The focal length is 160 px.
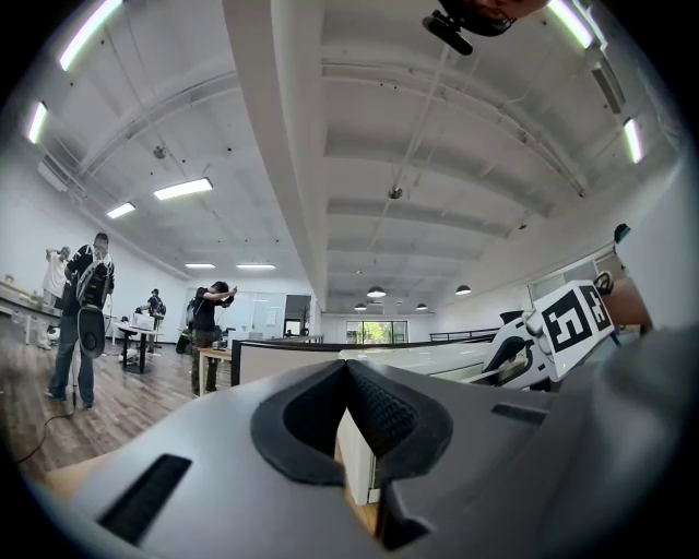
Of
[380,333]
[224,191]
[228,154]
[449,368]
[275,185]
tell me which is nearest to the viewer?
[449,368]

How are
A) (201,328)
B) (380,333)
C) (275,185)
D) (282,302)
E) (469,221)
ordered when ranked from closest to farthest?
(275,185)
(201,328)
(469,221)
(282,302)
(380,333)

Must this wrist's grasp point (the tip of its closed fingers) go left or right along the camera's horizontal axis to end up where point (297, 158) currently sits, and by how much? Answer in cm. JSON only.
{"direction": "left", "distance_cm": 36.7}

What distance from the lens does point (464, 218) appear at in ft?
11.89

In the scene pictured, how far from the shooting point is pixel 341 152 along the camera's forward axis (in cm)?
210.4

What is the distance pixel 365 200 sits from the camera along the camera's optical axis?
335.5 centimetres

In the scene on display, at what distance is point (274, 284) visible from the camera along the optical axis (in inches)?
209.11

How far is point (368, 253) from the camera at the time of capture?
5316mm

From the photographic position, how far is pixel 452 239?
4530 millimetres

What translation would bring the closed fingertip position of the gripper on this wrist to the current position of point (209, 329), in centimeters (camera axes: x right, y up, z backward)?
(-181.4, -58.3, -167.3)

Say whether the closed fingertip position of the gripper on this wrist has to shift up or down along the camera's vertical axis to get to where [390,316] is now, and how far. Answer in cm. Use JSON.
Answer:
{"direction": "down", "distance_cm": 132.4}

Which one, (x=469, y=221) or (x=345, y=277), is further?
(x=345, y=277)

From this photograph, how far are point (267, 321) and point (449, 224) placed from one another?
5.98m

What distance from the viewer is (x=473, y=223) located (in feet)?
12.30

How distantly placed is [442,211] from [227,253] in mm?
6700

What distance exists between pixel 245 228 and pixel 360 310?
15.935ft

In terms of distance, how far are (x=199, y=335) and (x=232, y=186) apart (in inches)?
111.23

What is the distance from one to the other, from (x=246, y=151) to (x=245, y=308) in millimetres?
4513

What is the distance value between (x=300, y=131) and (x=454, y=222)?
4215 millimetres

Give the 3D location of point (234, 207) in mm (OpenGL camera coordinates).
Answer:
(-2591, 1716, -3248)

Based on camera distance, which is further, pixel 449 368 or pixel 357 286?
pixel 357 286

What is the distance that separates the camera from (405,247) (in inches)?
198.61

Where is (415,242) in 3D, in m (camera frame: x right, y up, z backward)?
(2.194, 1.205, -4.872)

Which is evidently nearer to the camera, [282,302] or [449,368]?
[449,368]

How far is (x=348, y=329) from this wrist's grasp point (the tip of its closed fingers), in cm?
626.6

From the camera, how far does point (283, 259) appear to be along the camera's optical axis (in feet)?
17.99

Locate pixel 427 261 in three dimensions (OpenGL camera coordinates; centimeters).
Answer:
(297.1, 71.9, -559.5)
